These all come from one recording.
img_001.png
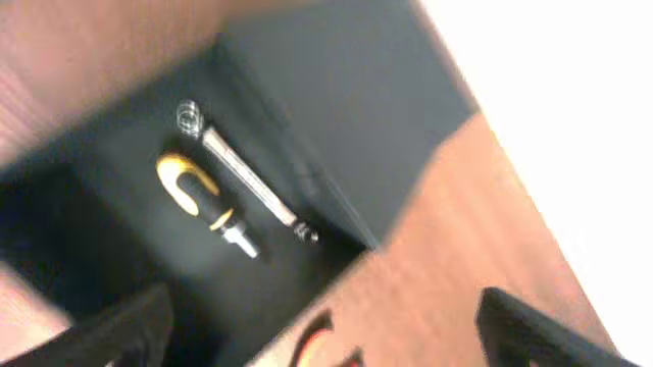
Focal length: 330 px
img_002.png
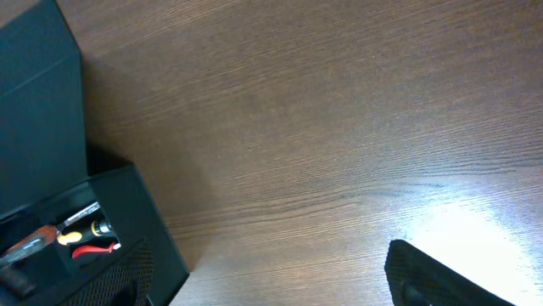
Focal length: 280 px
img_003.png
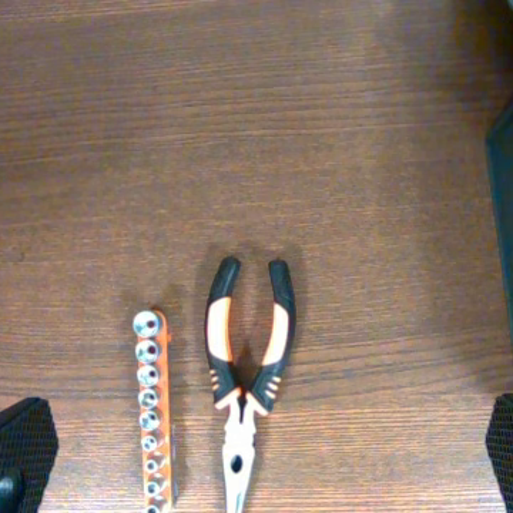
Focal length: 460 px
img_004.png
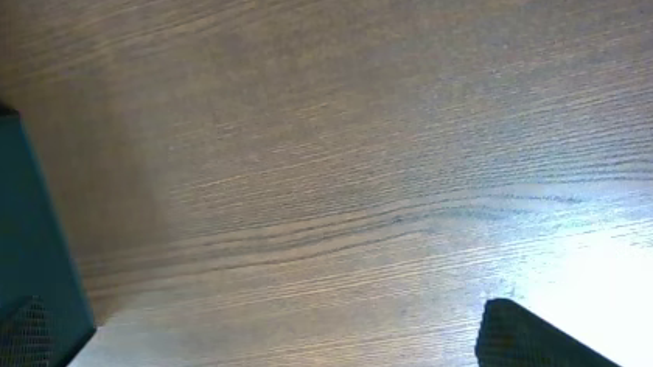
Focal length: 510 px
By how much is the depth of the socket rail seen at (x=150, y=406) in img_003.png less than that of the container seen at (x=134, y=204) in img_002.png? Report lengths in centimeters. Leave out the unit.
8.6

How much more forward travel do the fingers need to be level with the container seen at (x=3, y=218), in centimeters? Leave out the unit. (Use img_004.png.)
21.5

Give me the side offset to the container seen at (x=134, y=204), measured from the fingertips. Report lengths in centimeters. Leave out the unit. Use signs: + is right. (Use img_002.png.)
-17.7

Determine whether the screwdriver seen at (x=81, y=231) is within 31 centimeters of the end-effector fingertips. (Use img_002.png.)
no

